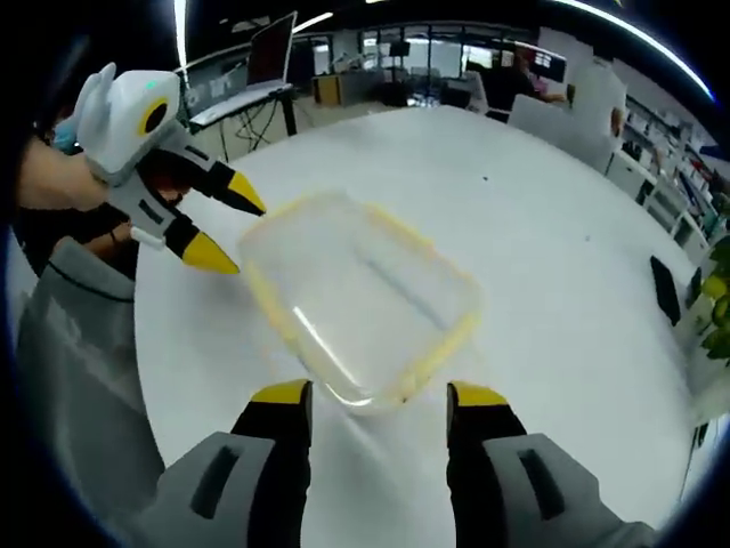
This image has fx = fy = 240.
Prompt: Please tell me the depth of the spot at x=438, y=420 as seen from the camera. (Unit: m)
Response: 0.151 meters

Prompt: What's the depth to the spot at x=445, y=335, in m?
Response: 0.194 meters

Prompt: Between the spot at x=414, y=356 and the spot at x=335, y=264, which is at greater depth?
Response: the spot at x=335, y=264

Prompt: What is the Euclidean distance between the spot at x=430, y=219 and the spot at x=445, y=335, in m?
Response: 0.156 meters

Prompt: The spot at x=414, y=356 and the spot at x=225, y=363: distance, in m?
Response: 0.167 meters

Prompt: Tell me: the spot at x=225, y=363 or the spot at x=543, y=308, which is nearer the camera?
Response: the spot at x=225, y=363

Prompt: Camera distance of the spot at x=430, y=219, in m?
Response: 0.292 meters

